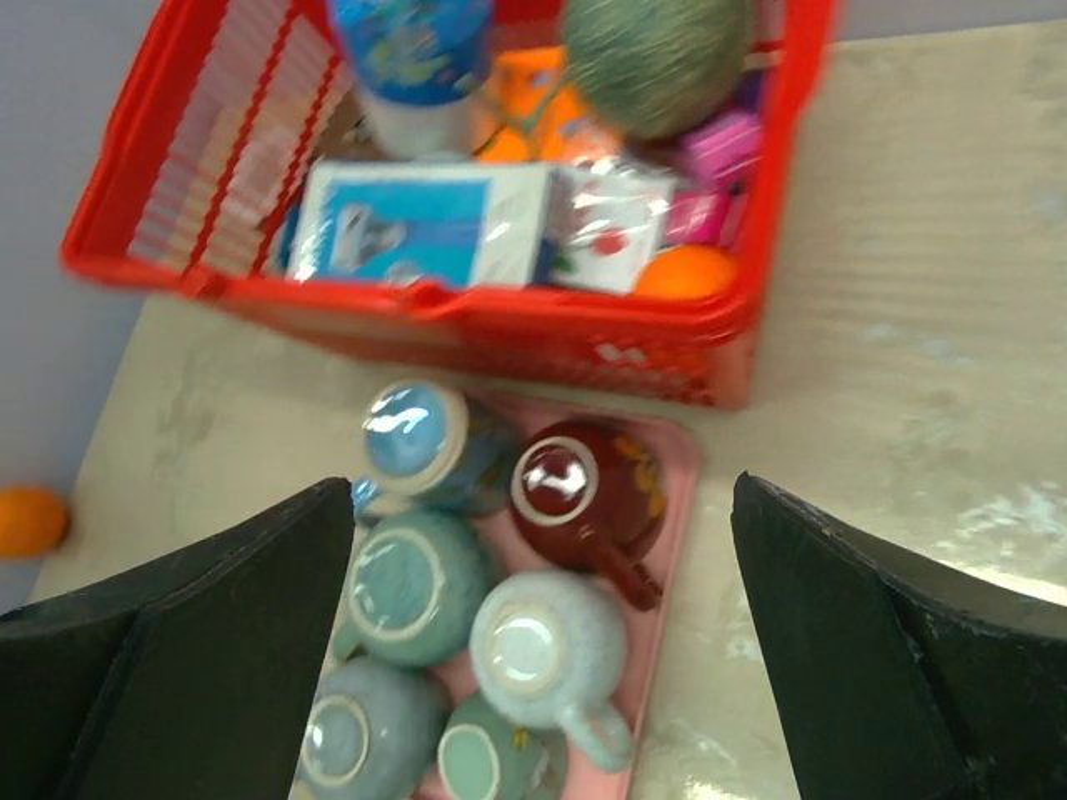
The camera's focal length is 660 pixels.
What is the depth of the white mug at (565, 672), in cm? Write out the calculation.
Real size: about 8.9 cm
Edges: (477, 679), (624, 668)
Apparent size = sqrt((624 - 477)^2 + (679 - 668)^2) = 147 px
Depth = focal length * real size / apparent size = 660 * 8.9 / 147 = 40.0 cm
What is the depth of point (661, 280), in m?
0.38
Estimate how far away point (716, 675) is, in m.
0.42
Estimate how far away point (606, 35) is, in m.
0.37
